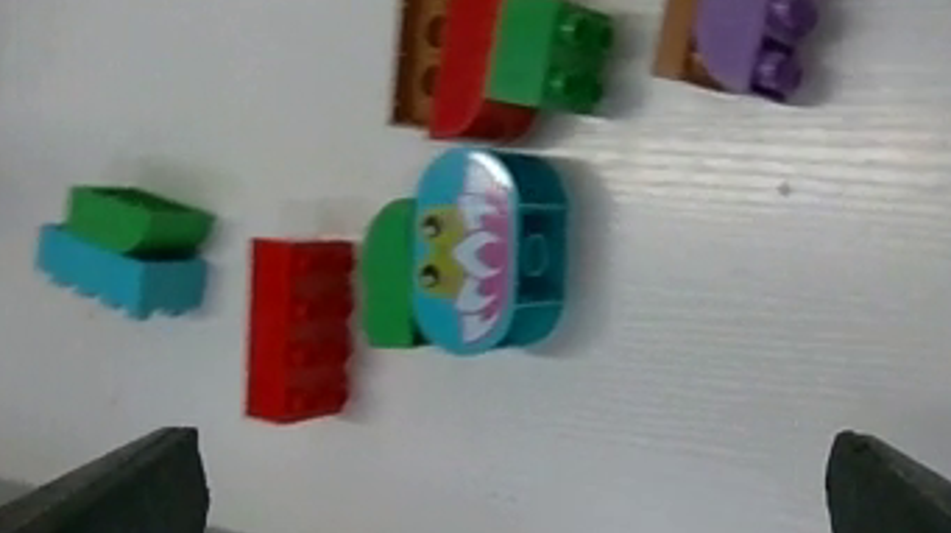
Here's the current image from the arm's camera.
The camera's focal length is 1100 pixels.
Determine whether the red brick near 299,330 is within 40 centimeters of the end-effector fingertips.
Yes.
